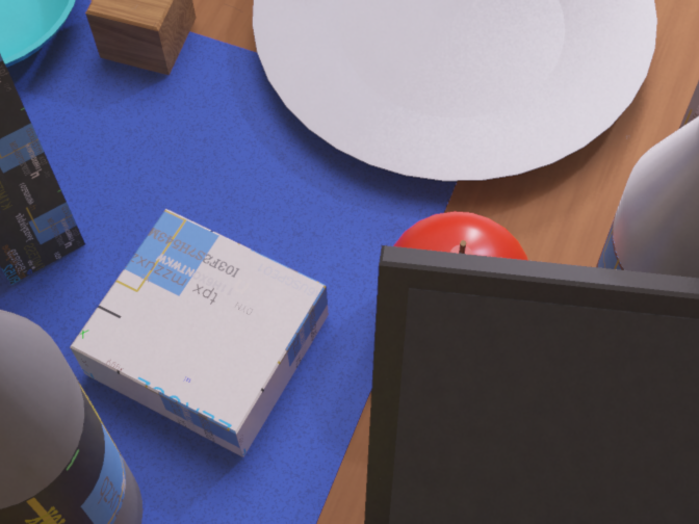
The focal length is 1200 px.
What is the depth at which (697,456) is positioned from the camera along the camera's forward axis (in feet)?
1.252

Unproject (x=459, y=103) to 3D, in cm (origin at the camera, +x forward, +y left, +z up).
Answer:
(58.4, -5.3, 7.7)

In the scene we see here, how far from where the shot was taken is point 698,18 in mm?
613

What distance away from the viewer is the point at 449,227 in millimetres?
493

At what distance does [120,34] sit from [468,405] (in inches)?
11.59

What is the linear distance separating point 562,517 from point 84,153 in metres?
0.294

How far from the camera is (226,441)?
499 millimetres

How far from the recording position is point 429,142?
0.565 metres

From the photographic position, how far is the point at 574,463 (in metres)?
0.392

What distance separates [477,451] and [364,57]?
0.263m

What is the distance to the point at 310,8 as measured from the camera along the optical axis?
1.984 feet

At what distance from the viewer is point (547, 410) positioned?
374 mm

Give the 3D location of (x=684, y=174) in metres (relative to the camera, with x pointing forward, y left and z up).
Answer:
(0.375, -0.104, 0.027)

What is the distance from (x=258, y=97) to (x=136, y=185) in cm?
7.5

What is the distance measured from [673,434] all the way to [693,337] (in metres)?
0.046

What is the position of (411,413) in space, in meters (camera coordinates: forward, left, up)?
(0.384, -0.020, -0.048)

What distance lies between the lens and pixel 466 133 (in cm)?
57.0
